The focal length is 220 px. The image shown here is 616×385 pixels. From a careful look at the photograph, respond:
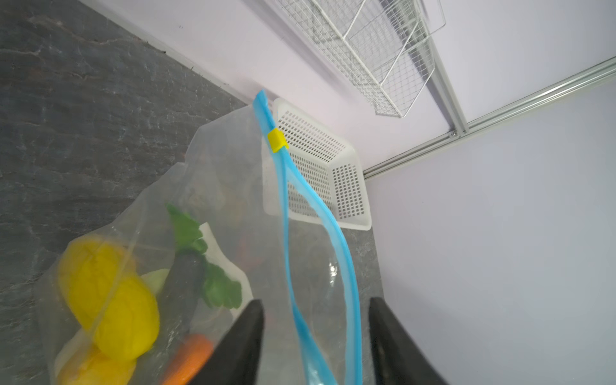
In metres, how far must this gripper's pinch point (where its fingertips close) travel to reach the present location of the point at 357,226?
0.511

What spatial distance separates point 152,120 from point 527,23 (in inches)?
30.60

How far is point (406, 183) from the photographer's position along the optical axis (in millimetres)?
881

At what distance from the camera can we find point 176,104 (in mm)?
414

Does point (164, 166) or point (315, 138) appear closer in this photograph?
point (164, 166)

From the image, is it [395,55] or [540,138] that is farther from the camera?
[540,138]

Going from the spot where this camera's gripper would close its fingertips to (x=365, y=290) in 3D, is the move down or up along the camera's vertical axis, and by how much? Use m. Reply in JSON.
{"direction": "down", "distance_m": 0.255}

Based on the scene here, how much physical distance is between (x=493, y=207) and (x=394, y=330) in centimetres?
81.6

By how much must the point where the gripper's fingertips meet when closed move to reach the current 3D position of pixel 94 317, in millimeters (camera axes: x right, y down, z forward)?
(-192, 55, 97)

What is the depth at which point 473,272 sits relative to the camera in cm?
67.8

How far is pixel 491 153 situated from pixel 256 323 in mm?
901

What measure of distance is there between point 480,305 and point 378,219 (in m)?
0.408

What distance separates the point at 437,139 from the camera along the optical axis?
2.657 feet

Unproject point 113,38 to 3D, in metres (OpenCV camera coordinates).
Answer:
(-0.337, -0.238, 0.366)

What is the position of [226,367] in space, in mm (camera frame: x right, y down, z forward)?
(-24, 47, 62)

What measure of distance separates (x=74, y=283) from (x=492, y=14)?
2.494 ft

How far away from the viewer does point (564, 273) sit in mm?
558

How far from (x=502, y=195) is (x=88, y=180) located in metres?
0.975

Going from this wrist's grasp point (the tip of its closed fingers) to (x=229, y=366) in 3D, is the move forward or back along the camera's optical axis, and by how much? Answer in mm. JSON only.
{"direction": "back", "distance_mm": 32}

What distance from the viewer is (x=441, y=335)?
694mm

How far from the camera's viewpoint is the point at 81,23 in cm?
33.9

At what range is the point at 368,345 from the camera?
625 millimetres

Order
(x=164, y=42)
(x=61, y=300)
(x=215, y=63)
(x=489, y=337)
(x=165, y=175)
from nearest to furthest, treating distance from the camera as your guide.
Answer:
(x=61, y=300) → (x=165, y=175) → (x=164, y=42) → (x=215, y=63) → (x=489, y=337)

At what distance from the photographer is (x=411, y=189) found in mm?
863

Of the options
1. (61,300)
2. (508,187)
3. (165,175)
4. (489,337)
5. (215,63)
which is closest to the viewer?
(61,300)

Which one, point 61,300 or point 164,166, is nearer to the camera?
point 61,300

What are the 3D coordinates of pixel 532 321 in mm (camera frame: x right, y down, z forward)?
(587, 329, 575)
